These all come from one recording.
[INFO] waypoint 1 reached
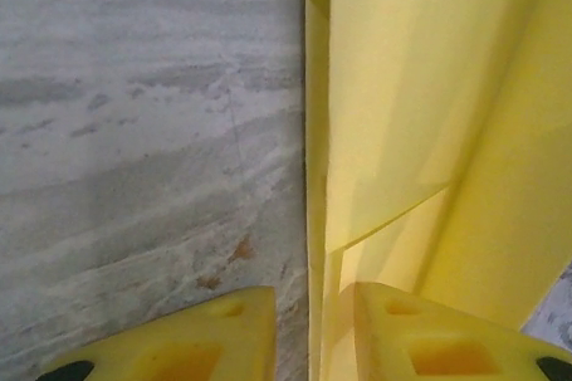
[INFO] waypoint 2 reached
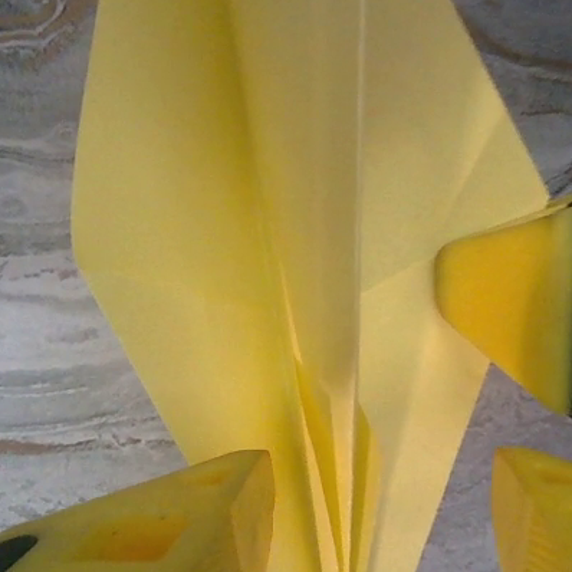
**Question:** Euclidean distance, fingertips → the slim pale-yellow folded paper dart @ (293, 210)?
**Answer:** About 56 millimeters

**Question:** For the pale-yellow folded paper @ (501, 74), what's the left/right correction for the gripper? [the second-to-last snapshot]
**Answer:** Right 41 millimeters

